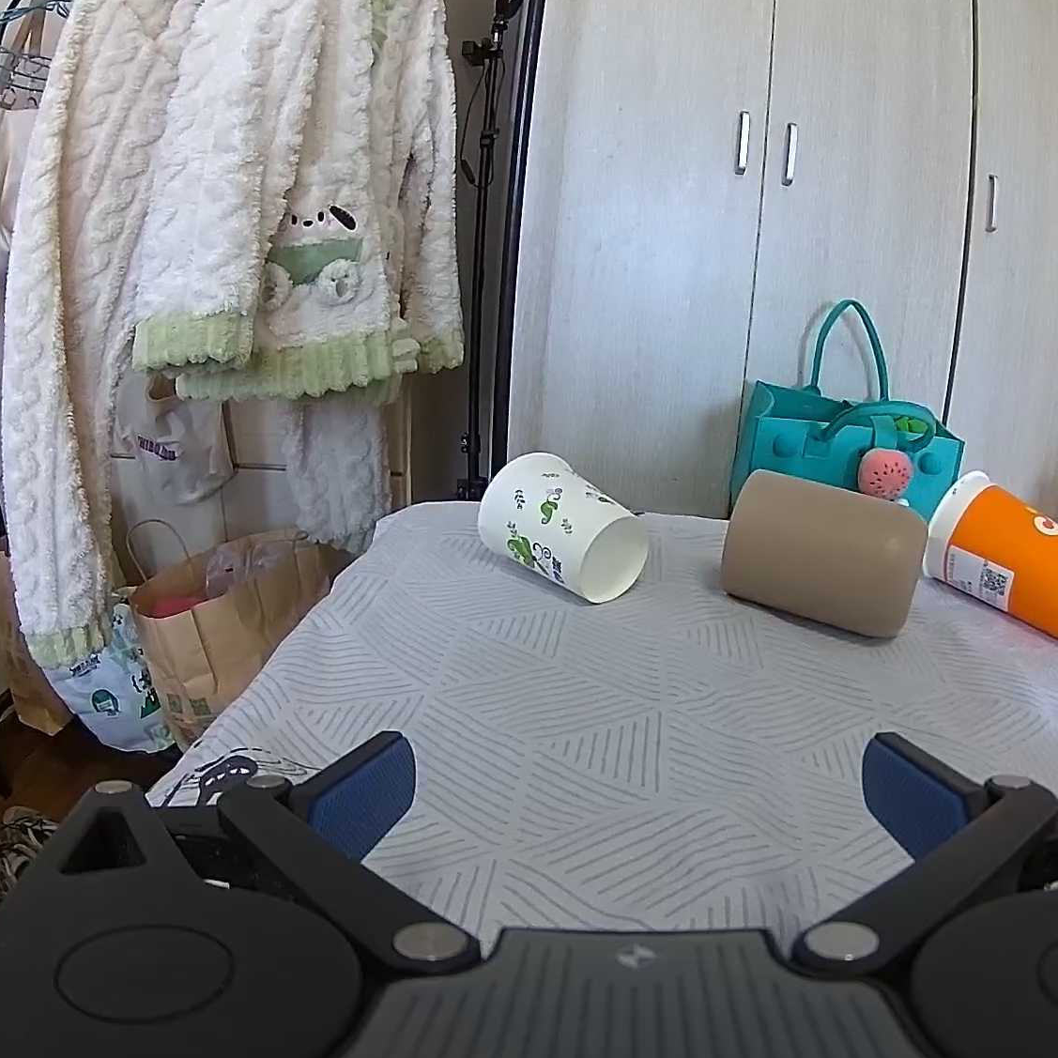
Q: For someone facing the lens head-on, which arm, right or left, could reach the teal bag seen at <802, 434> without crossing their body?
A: Left
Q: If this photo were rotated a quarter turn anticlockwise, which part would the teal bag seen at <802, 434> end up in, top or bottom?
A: Top
